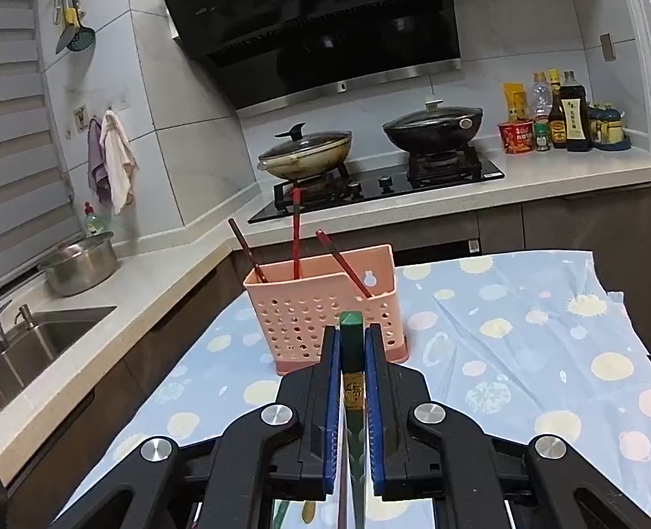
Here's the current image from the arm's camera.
[request] From where the camera sits, does the surface at x=176, y=93 lie nearer than the surface at x=636, y=302?
(1) No
(2) Yes
[reply] 1
[request] From where the camera sits, does the surface at x=500, y=102 lie nearer than the surface at x=503, y=361?
(1) Yes
(2) No
[reply] 2
[request] From where the camera sits, does the surface at x=366, y=96 lie nearer than the surface at x=51, y=446?
(1) Yes
(2) No
[reply] 2
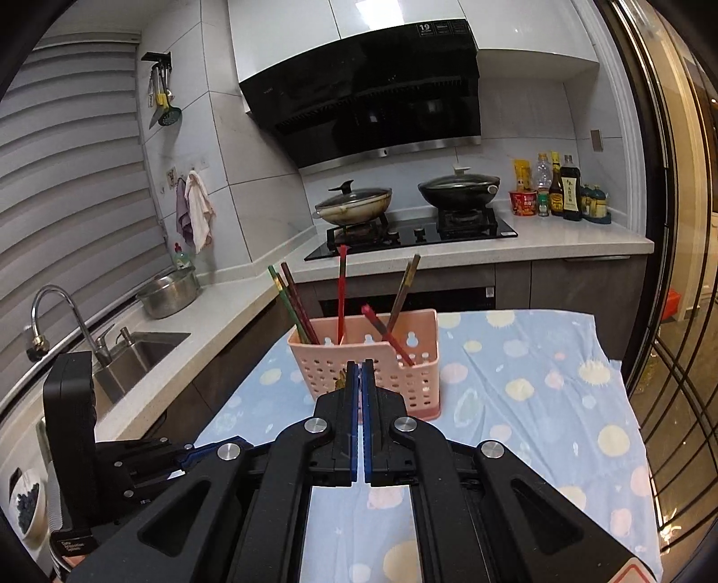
[request] From where the camera sits, does the surface at x=471, y=323 lie nearer than the surface at x=503, y=244?
(1) Yes
(2) No
[reply] 1
[request] From where the camera sits, does the surface at x=228, y=262 lie nearer than the surface at x=479, y=244?
(1) No
(2) Yes
[reply] 1
[request] From where the camera sits, does the surface at x=418, y=194 lie nearer than the surface at x=250, y=319?
(1) No
(2) Yes
[reply] 1
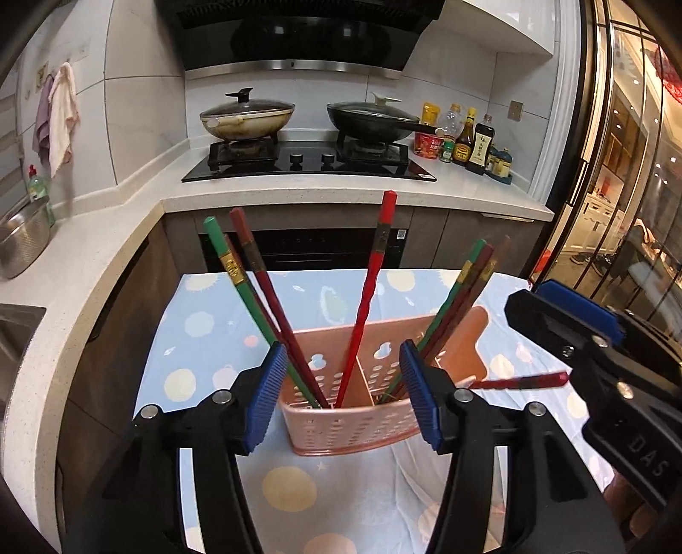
[request] From where the camera sits, does the surface at x=395, y=491 lie nearer than the surface at x=385, y=186?
(1) No
(2) Yes
[reply] 2
[request] From where the camera sits, does the surface at x=350, y=487 lie nearer than the surface at x=416, y=249?
(1) Yes
(2) No
[reply] 1
[request] From where the camera sits, does the surface at x=183, y=316 lie nearer than the surface at x=514, y=244?
(1) No
(2) Yes
[reply] 2
